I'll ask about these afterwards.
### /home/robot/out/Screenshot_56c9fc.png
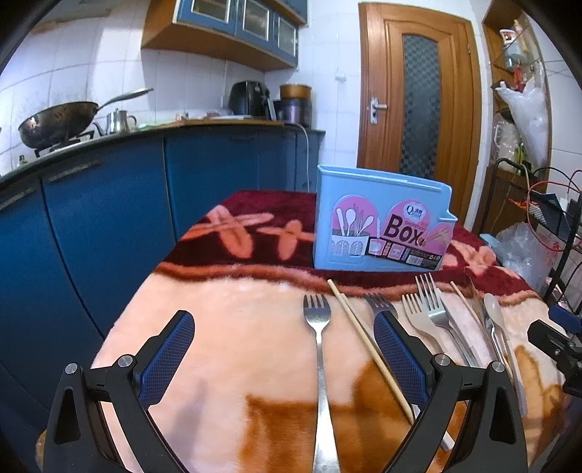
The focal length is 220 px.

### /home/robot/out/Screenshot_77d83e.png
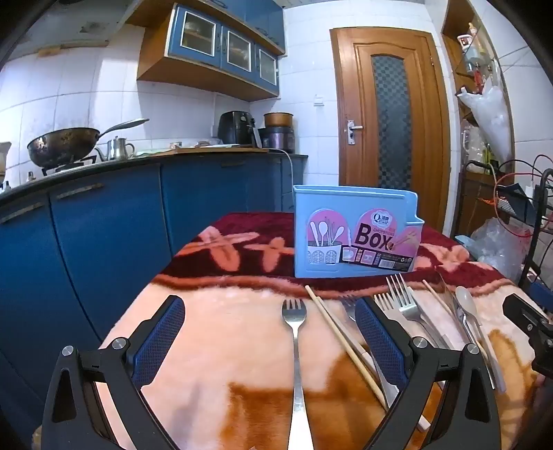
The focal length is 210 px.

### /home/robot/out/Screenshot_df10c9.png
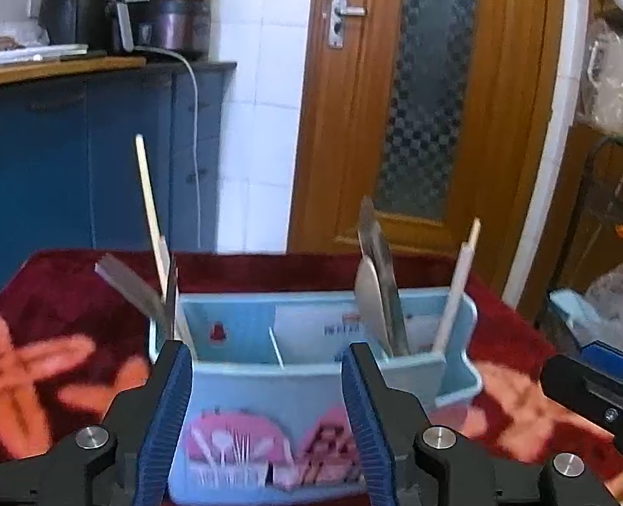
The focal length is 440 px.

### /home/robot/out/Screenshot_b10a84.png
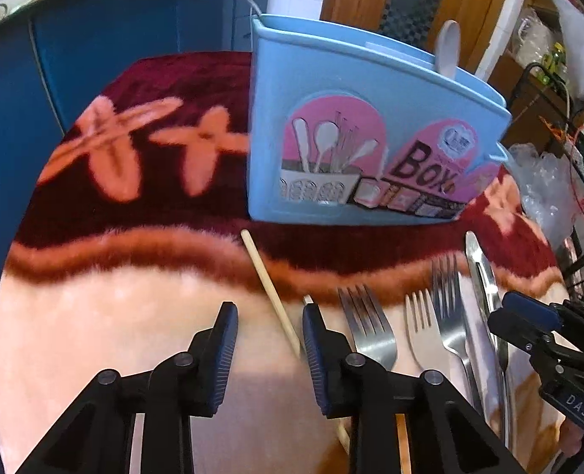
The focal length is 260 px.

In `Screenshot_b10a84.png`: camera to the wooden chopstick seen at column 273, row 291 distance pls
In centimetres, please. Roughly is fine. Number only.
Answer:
14
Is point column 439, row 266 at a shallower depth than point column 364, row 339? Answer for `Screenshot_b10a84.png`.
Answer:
nope
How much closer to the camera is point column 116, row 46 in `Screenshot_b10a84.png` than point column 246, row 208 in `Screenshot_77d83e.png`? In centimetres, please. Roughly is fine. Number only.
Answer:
67
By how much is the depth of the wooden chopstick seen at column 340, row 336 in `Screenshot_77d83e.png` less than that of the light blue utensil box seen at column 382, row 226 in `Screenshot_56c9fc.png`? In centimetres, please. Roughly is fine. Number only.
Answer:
6
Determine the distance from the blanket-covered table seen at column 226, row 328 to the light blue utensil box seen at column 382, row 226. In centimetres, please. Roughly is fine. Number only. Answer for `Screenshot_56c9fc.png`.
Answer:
19
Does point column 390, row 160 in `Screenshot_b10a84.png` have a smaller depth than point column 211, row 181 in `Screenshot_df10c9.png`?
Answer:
yep
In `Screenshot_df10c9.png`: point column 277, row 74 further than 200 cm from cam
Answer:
nope
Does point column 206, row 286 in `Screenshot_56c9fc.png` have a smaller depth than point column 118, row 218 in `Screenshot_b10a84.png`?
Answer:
nope
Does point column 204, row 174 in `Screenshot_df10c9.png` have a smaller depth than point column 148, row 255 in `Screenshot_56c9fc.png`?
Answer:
nope
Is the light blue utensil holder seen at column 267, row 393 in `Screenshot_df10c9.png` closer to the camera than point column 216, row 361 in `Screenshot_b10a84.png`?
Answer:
nope
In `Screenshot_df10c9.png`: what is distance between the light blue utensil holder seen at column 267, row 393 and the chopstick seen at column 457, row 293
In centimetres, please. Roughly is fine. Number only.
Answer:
14
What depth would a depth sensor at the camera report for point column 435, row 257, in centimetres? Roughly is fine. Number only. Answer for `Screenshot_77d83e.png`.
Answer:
31
